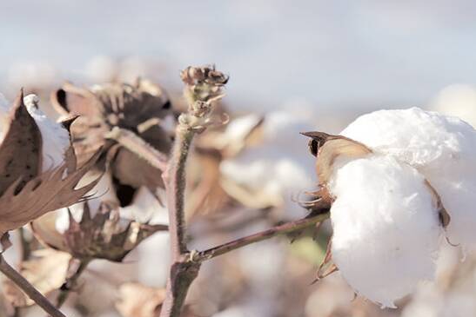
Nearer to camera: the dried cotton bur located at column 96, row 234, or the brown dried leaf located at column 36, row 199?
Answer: The brown dried leaf
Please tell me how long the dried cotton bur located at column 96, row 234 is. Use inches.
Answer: 2.0 in
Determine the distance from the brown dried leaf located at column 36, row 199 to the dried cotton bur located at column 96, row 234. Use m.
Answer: 0.109 m
